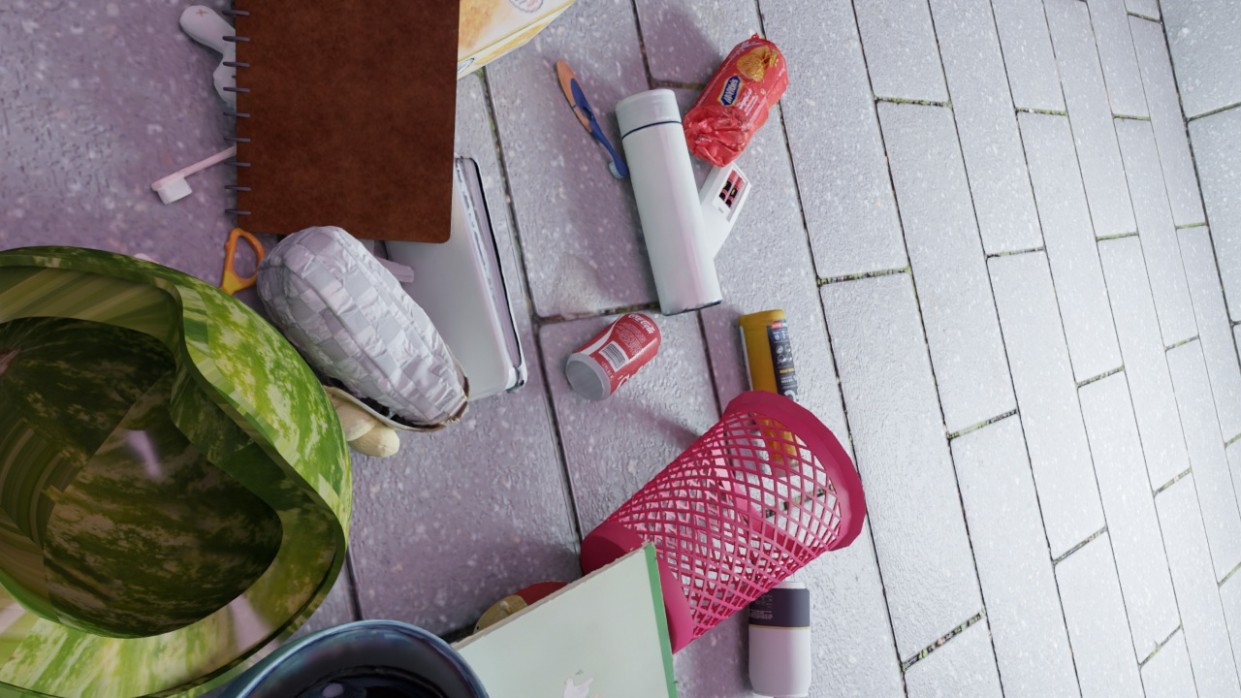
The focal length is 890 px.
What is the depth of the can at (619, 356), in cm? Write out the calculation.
Edge pixels: (572, 389), (656, 323)
Actual size across the line of sight ≈ 10.3 cm
Size in pixels = sqrt((656 - 572)^2 + (389 - 323)^2) = 107 px
Depth = focal length * actual size / size in pixels = 890 * 10.3 / 107 = 85.7 cm
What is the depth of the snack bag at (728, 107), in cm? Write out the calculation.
Edge pixels: (776, 45), (695, 157)
Actual size across the line of sight ≈ 15.9 cm
Size in pixels = sqrt((776 - 695)^2 + (157 - 45)^2) = 138 px
Depth = focal length * actual size / size in pixels = 890 * 15.9 / 138 = 102.5 cm
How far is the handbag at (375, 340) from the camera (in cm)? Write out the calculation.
Edge pixels: (289, 234), (446, 425)
Actual size across the line of sight ≈ 18.2 cm
Size in pixels = sqrt((446 - 289)^2 + (425 - 234)^2) = 247 px
Depth = focal length * actual size / size in pixels = 890 * 18.2 / 247 = 65.6 cm
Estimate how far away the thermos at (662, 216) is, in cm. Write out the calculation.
Edge pixels: (642, 92), (693, 310)
Actual size across the line of sight ≈ 23.5 cm
Size in pixels = sqrt((693 - 642)^2 + (310 - 92)^2) = 224 px
Depth = focal length * actual size / size in pixels = 890 * 23.5 / 224 = 93.4 cm
